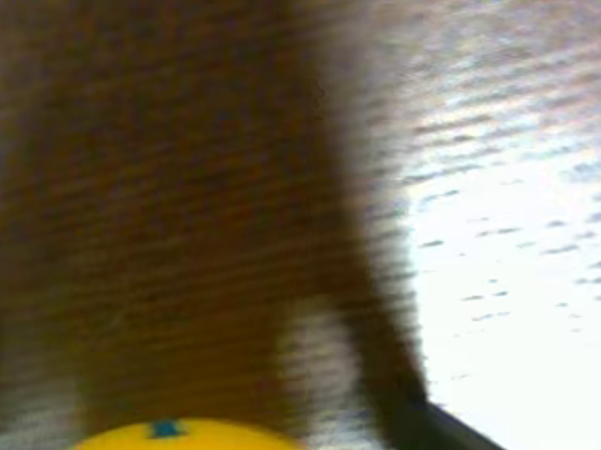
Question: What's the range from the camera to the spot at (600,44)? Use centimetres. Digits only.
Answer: 7.9

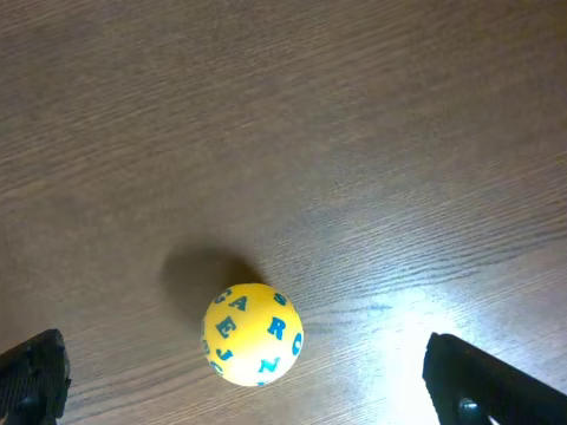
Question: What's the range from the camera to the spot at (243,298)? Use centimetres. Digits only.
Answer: 23.7

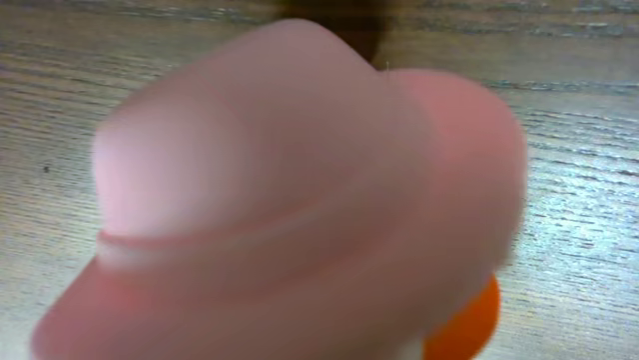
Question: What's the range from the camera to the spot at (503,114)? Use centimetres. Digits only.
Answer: 7.0

